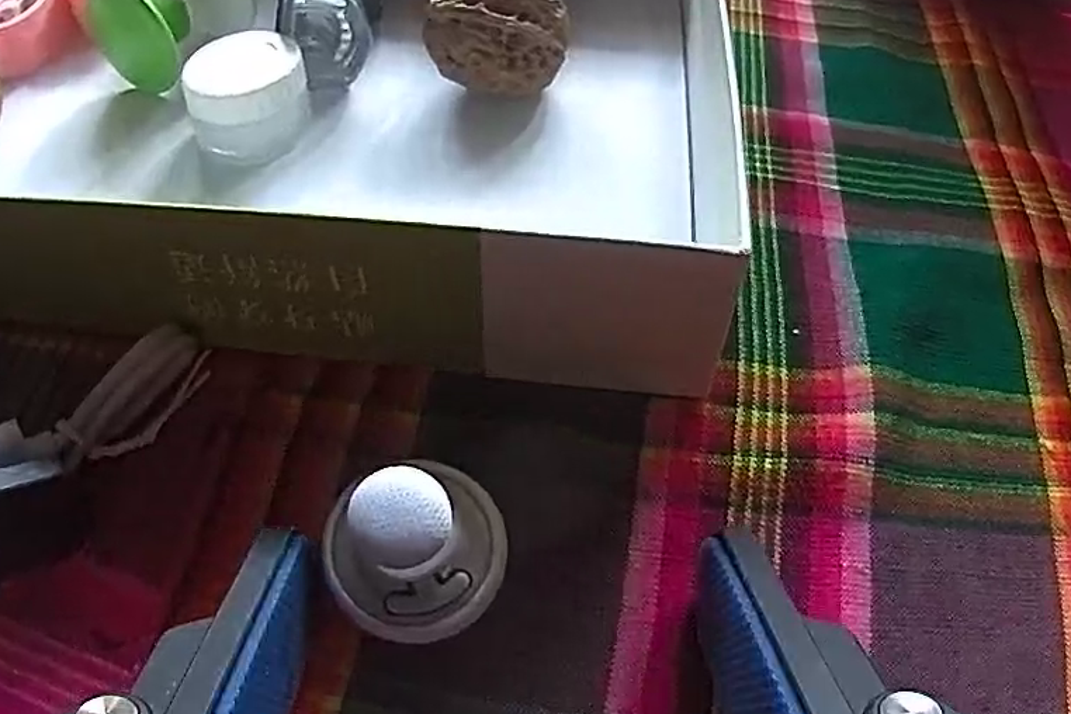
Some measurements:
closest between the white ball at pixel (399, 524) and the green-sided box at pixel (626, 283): white ball
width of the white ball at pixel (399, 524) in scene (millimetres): 13
